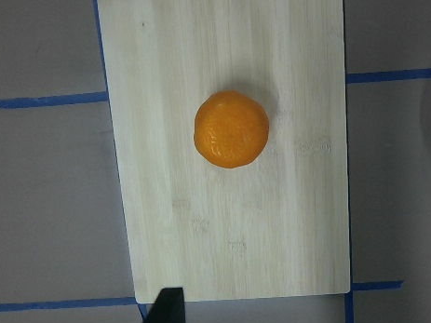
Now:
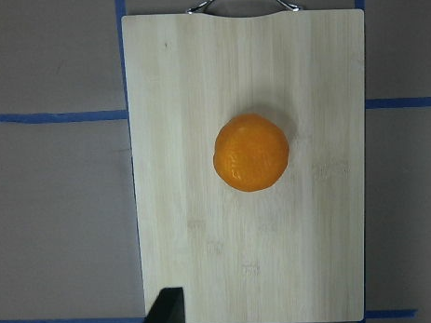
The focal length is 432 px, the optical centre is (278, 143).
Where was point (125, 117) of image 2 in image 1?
[105, 99]
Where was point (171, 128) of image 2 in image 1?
[152, 109]
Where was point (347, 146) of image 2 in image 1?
[329, 121]
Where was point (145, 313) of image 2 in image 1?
[135, 294]
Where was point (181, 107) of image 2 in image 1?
[162, 87]
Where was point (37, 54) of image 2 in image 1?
[14, 37]
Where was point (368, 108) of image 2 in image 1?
[349, 83]
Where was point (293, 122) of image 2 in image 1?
[274, 99]
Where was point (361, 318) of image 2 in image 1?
[348, 291]
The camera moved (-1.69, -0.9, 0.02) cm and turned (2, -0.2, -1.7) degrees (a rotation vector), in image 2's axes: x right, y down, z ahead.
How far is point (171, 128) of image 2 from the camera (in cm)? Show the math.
Match in image 1: (152, 109)
Lens distortion: small
Corrected for the turn = (152, 109) rotated by (-2, 0.2, 1.7) degrees = (155, 120)
Disparity in x = 155 - 171 = -16 px
Pixels from centre = 155 - 278 = -123 px
Depth = (focal length * move right - pixels from centre * move ahead) / disparity = (432 * (-1.69) - (-123) * 0.02) / (-16) = (-730.08 - (-2.46)) / (-16) = -727.62 / (-16) = 45.5 cm
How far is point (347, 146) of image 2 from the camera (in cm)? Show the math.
Match in image 1: (329, 121)
Lens distortion: small
Corrected for the turn = (329, 121) rotated by (-2, 0.2, 1.7) degrees = (331, 138)
Disparity in x = 331 - 347 = -16 px
Pixels from centre = 331 - 278 = 53 px
Depth = (focal length * move right - pixels from centre * move ahead) / disparity = (432 * (-1.69) - 53 * 0.02) / (-16) = (-730.08 - 1.06) / (-16) = -731.14 / (-16) = 45.7 cm
